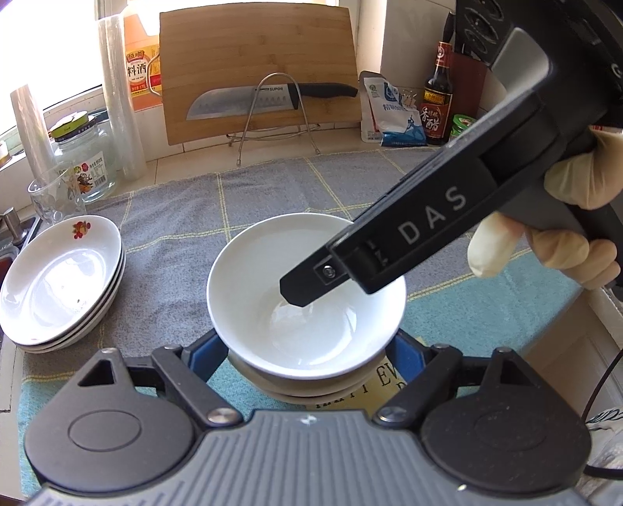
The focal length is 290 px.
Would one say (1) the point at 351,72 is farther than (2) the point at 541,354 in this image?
Yes

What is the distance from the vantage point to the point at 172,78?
1.146ft

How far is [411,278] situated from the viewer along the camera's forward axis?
287 millimetres

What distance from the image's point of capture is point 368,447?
4.7cm

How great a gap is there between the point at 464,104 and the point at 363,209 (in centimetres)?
43.1

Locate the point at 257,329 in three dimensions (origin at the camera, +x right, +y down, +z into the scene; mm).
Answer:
(-29, 38, 161)

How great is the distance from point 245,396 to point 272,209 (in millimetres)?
232

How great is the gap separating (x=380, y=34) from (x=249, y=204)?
0.486 metres

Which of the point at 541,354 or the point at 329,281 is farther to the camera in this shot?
the point at 541,354

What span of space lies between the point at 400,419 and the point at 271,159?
1.505 ft

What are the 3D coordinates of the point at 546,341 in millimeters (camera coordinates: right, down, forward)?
(264, 89, 232)

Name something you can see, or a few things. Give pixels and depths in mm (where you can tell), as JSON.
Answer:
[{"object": "bottle", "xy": [438, 97], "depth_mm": 489}, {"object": "cutting board", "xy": [257, 70], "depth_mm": 394}, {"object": "white bowl", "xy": [269, 280], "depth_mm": 179}, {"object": "salt bag", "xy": [393, 113], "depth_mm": 508}, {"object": "wire stand", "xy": [247, 124]}]

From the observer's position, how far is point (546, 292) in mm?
276

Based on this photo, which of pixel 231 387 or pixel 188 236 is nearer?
pixel 231 387

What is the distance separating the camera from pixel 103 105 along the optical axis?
17.02 inches

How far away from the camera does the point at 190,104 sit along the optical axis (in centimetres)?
37.8

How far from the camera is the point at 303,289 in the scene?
0.120m

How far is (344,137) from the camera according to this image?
554 millimetres
